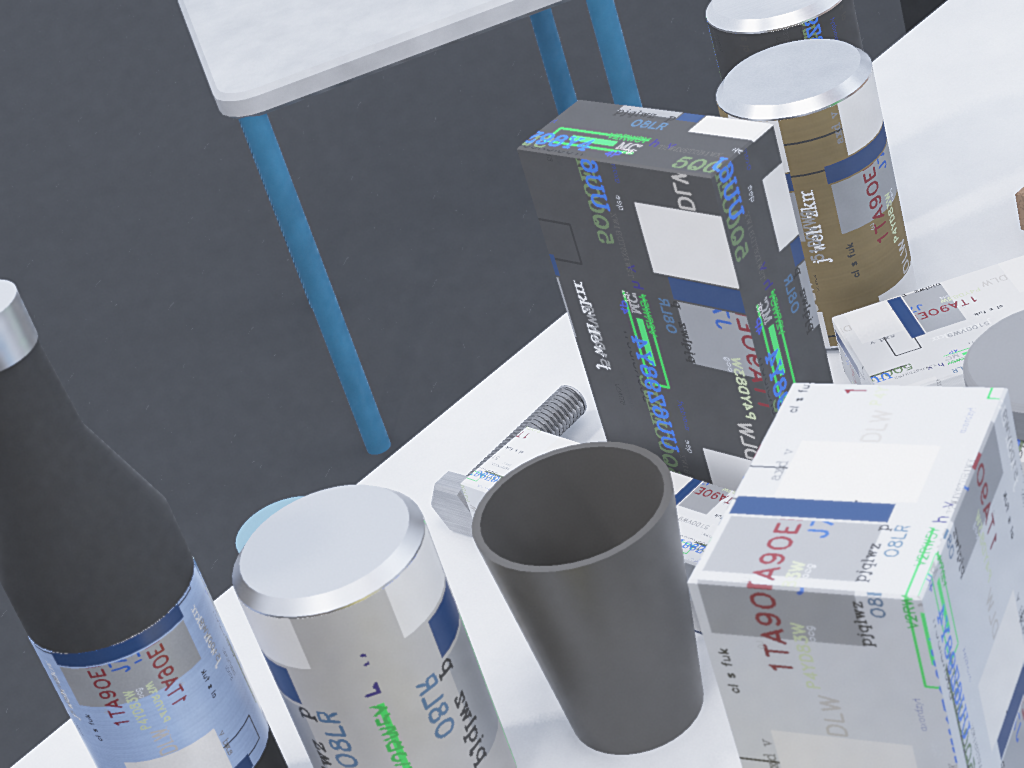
Input: For this image, determine the depth of the spot at pixel (594, 430).
Output: 35.8 inches
Input: Tell me if the box near (678, 277) is nearer to the camera than 17 inches. Write 1 for yes and 0 for no.
Output: 0
Input: Could you work out the distance between the can near (830, 168) and the cup near (604, 603)?
Output: 10.0 inches
Input: In this picture, how far from the camera is the can near (830, 168)?
Output: 33.7 inches
Input: Is the spot at pixel (175, 109) more remote from the camera than the spot at pixel (486, 555)? Write 1 for yes and 0 for no.
Output: 1
Input: whether the spot at pixel (359, 219) is farther from the viewer than the spot at pixel (62, 600)
Write 1 for yes and 0 for no.
Output: 1
